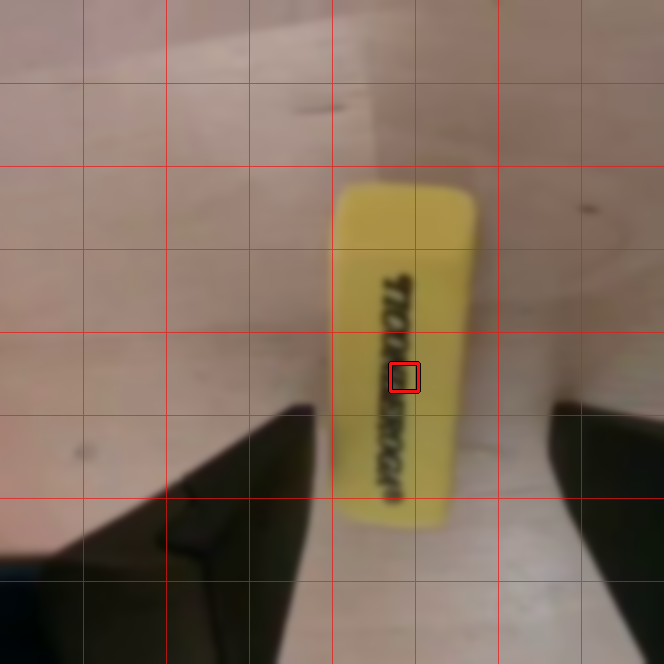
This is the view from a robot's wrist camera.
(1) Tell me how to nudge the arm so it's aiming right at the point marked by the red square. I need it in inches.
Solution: Move 0.3 inches left and 0.6 inches up.
